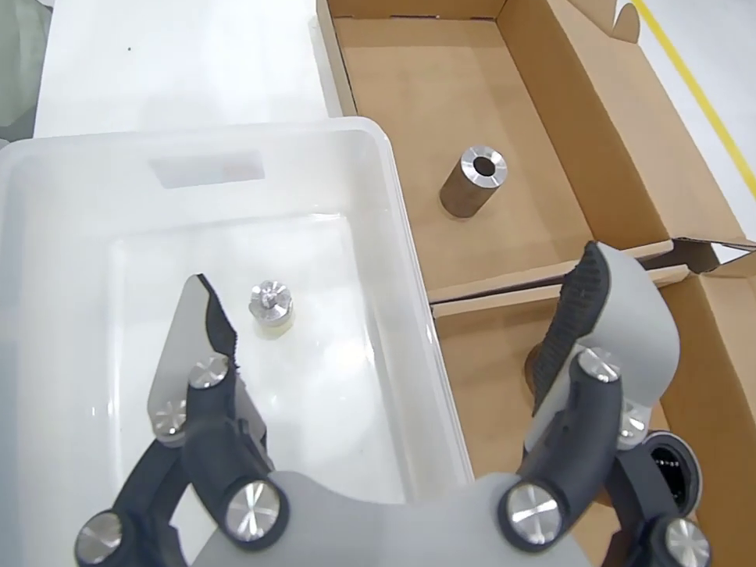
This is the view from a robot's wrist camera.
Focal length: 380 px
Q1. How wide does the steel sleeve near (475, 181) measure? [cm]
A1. 3.5 cm.

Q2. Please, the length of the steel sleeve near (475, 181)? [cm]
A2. 6.2 cm.

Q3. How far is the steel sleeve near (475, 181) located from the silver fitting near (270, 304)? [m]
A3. 0.165 m.

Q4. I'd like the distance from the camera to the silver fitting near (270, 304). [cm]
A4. 21.7 cm.

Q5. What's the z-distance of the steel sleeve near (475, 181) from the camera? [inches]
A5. 11.0 in.

